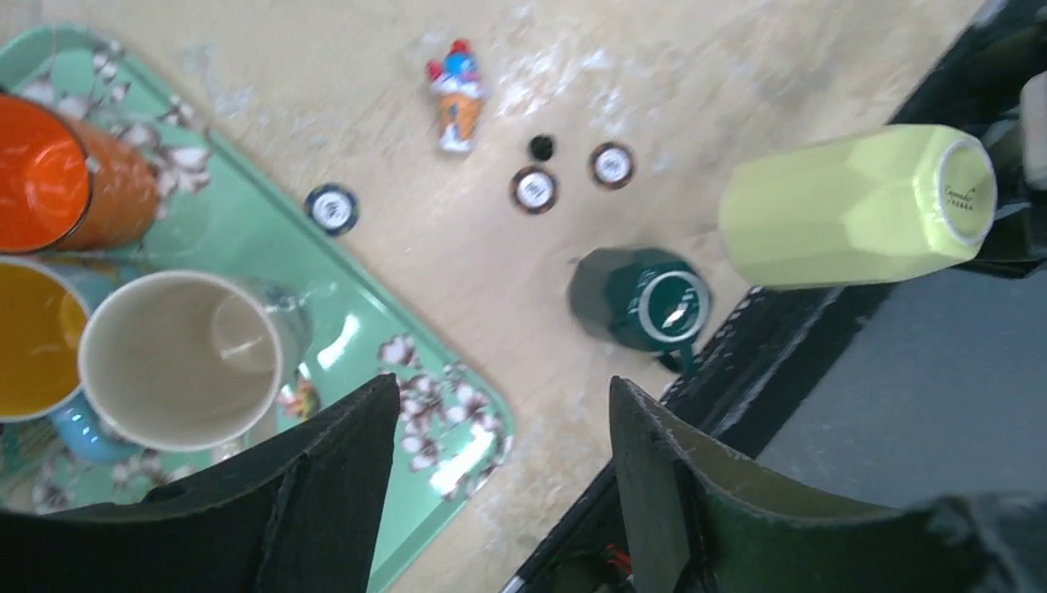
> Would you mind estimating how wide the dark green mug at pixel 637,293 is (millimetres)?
About 70 mm.
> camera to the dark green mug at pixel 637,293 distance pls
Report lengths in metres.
About 0.34 m.
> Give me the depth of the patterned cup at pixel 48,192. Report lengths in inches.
About 14 in.
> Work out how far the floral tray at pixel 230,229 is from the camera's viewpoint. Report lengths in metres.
About 0.39 m.
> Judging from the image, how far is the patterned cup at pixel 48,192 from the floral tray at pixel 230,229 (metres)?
About 0.11 m.
